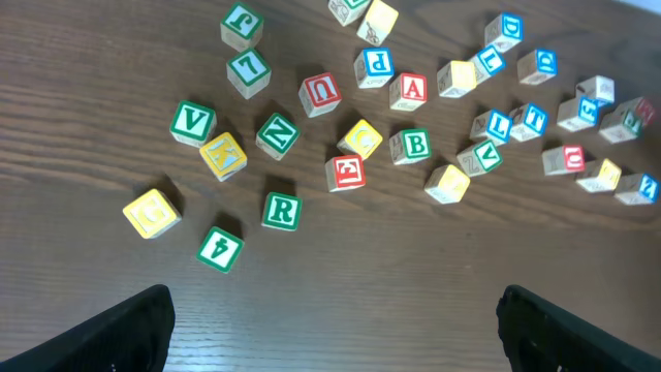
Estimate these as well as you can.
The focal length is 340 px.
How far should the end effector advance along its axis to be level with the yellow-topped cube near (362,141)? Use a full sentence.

Measured along the approach axis, the fingertips are short of the yellow-topped cube near (362,141) by 24.3 centimetres.

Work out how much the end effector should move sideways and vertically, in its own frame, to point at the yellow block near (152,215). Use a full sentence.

In gripper coordinates, pointing the fingers straight at the yellow block near (152,215) calls for a shift of 14.5 centimetres left and 6.7 centimetres down.

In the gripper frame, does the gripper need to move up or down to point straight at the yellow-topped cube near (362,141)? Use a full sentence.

For pointing at the yellow-topped cube near (362,141), the required vertical shift in the gripper frame is down.

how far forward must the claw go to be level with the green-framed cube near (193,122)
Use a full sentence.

The approach-axis offset between the TCP and the green-framed cube near (193,122) is 21.1 centimetres.

